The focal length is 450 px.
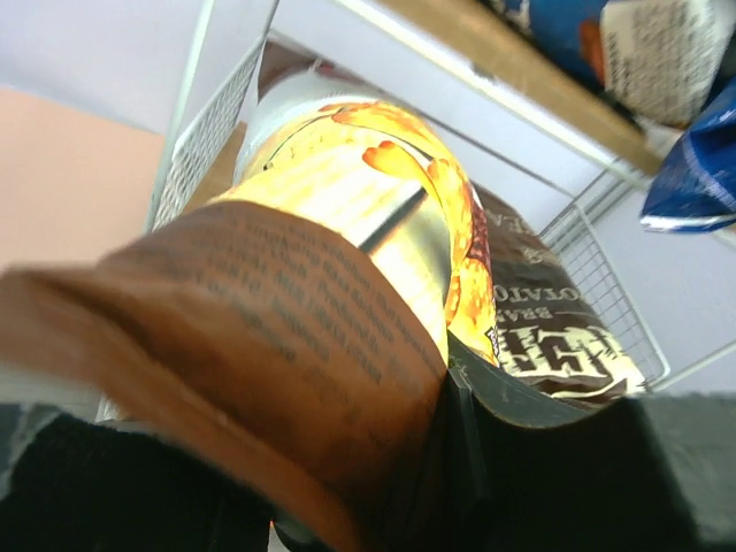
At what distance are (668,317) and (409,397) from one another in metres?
0.78

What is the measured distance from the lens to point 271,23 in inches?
22.66

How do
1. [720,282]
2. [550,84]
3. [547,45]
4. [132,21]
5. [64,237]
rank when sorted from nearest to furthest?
[550,84]
[547,45]
[64,237]
[132,21]
[720,282]

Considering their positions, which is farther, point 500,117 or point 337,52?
point 500,117

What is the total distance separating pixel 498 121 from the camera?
72.5 cm

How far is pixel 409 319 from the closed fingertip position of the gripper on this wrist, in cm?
6.6

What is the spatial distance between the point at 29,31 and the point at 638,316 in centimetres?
73.6

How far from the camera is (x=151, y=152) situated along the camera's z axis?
634 mm

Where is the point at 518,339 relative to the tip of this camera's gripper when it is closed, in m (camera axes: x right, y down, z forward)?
(0.092, 0.018, 0.119)

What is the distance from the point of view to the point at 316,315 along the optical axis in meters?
0.07

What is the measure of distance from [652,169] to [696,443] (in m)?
0.17

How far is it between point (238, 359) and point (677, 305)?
80.7 centimetres

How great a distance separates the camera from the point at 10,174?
500mm

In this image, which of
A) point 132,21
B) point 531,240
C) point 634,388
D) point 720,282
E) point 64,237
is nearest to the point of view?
point 634,388

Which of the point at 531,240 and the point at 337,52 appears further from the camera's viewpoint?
the point at 337,52

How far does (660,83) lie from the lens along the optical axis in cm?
17.2

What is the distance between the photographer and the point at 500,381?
0.283 ft

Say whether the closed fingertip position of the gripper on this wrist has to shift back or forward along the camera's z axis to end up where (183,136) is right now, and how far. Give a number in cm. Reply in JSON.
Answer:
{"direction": "forward", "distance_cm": 5.5}

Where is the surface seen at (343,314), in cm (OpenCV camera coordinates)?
(-0.4, 0.6, 7.5)

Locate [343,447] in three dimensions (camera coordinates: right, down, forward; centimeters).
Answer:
(-0.4, 2.6, 6.8)

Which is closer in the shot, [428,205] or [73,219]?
[428,205]

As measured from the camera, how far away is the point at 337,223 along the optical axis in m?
0.09

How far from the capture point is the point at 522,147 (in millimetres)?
767

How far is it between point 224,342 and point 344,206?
4.0cm

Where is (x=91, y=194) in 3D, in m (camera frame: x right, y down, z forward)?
(-0.333, -0.100, 0.536)

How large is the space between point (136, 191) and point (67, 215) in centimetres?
9.2

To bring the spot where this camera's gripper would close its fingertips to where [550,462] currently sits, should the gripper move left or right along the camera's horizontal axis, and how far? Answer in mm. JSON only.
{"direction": "right", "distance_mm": 16}
